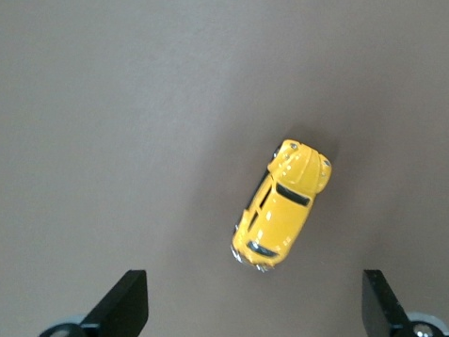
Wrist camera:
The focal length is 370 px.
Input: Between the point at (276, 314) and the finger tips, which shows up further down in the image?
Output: the point at (276, 314)
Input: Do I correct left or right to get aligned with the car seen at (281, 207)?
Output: right
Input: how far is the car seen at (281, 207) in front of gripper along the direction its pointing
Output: 4.5 inches
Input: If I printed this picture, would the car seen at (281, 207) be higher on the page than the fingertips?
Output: yes
